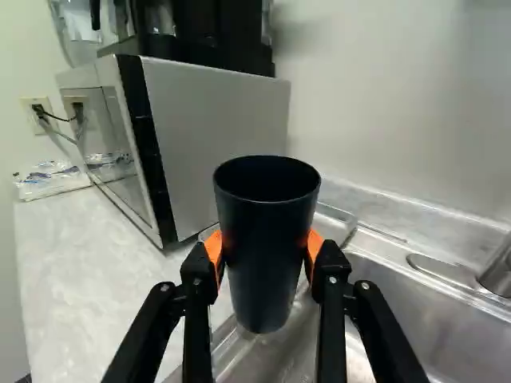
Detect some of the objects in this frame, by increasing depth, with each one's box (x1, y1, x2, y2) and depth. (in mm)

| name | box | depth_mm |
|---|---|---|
| silver microwave | [57, 55, 290, 247] | 262 |
| black coffee maker | [89, 0, 275, 77] | 340 |

